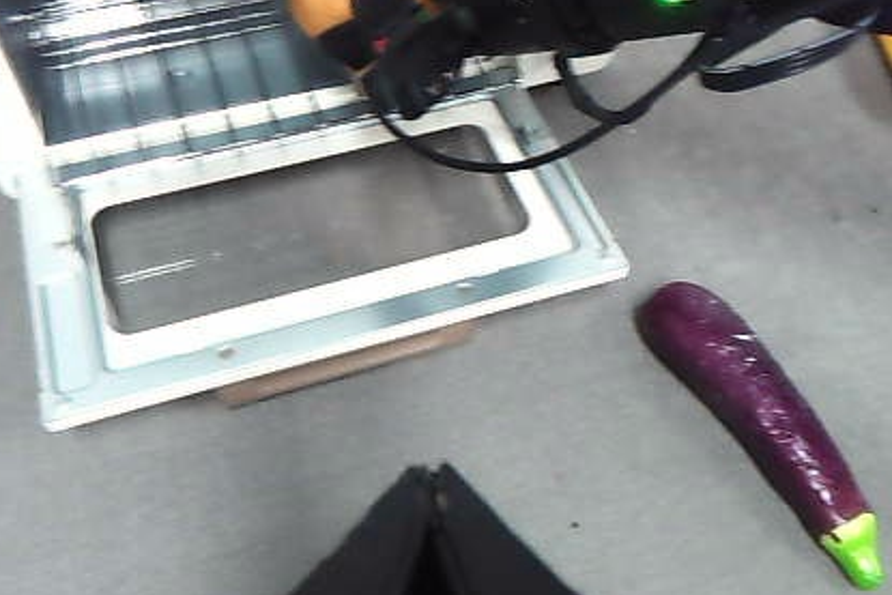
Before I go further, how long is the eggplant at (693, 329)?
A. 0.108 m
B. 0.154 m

B. 0.154 m

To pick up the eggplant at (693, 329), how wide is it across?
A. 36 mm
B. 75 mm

A. 36 mm

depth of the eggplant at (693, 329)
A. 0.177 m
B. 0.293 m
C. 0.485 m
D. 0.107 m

C. 0.485 m

